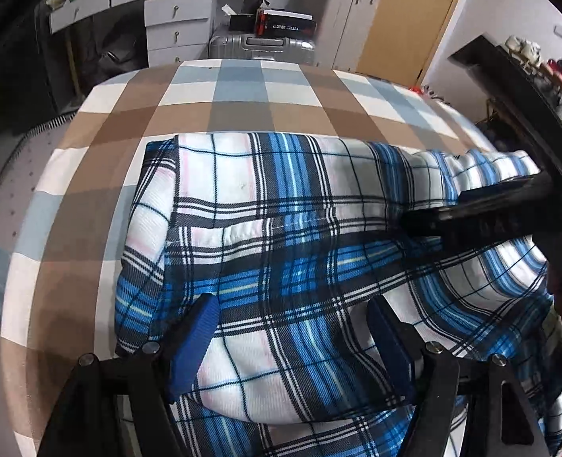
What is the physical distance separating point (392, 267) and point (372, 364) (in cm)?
5.4

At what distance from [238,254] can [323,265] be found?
0.040 metres

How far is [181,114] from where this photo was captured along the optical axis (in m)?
0.190

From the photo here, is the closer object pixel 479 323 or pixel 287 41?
pixel 479 323

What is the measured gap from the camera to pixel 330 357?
3.62 inches

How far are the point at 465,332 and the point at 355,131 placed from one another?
0.186 metres

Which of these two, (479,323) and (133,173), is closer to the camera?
(479,323)

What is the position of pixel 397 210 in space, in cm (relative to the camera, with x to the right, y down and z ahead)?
(6.9, -1.1, 13.4)

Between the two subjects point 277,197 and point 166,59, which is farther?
point 166,59

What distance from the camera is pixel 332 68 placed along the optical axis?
39.53 inches

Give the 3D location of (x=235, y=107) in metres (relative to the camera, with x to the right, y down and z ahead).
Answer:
(-0.042, -0.111, 0.204)

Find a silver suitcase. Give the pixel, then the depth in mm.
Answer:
(261, 46), 725 mm

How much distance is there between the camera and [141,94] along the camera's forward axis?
0.210 m

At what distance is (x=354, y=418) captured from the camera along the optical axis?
7.6 centimetres

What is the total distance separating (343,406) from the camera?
0.257 ft

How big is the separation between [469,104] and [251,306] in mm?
1983

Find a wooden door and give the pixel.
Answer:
[408,16]

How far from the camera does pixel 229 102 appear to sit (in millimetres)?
210

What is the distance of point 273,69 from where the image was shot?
283 mm
